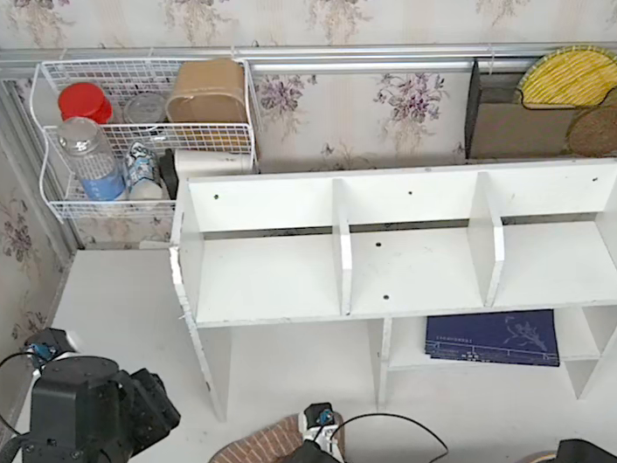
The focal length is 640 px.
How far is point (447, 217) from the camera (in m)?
0.877
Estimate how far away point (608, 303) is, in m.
0.834
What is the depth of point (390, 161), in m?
1.133
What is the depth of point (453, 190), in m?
0.838
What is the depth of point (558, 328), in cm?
94.7
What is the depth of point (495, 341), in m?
0.905
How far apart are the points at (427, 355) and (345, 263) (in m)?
0.241
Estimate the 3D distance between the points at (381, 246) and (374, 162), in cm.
30.8
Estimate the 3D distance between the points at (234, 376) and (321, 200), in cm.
37.8
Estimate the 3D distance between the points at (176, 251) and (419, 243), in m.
0.336
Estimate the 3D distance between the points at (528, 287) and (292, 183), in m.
0.337
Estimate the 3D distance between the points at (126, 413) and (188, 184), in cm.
31.5
